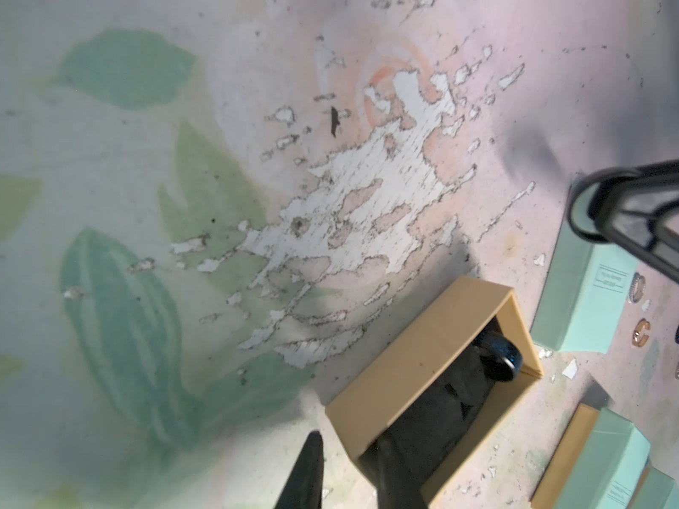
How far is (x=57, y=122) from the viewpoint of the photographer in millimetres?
65

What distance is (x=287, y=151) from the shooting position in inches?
3.36

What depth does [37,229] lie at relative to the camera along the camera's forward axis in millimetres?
66

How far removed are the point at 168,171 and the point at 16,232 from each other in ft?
0.107

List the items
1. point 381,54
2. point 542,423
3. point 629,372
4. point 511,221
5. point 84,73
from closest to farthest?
point 84,73 < point 381,54 < point 511,221 < point 542,423 < point 629,372

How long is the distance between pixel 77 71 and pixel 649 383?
0.394 metres

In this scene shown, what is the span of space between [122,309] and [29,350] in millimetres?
20

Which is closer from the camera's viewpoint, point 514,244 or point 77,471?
point 77,471

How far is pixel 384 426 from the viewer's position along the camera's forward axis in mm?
85

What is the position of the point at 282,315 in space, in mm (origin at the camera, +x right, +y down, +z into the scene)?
(-18, 19, 92)

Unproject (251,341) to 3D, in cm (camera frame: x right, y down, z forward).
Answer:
(-2.7, 2.6, 8.9)

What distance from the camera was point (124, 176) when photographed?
0.233 ft

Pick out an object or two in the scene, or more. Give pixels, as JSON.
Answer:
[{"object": "lift-off lid box", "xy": [418, 353]}]

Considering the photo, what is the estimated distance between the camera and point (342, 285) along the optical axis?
0.099 m

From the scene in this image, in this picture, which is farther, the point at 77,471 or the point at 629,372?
the point at 629,372

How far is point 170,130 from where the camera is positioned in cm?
7.4

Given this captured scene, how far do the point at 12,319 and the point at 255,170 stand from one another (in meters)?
0.064

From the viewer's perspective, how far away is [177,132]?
7.4 centimetres
